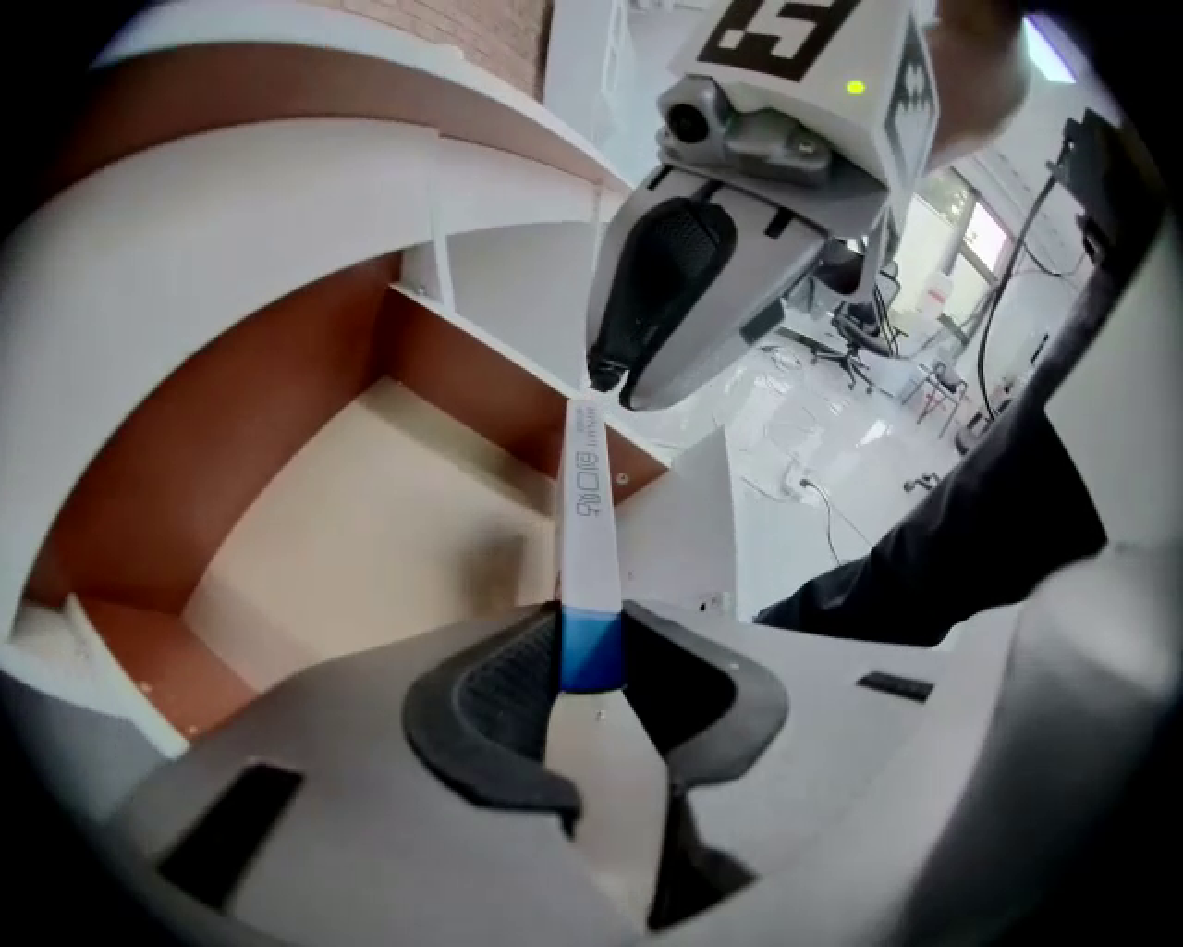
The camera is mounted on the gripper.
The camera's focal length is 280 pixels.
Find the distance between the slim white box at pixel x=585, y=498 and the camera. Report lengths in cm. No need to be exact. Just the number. 12
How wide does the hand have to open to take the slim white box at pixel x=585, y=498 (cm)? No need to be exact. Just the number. 2
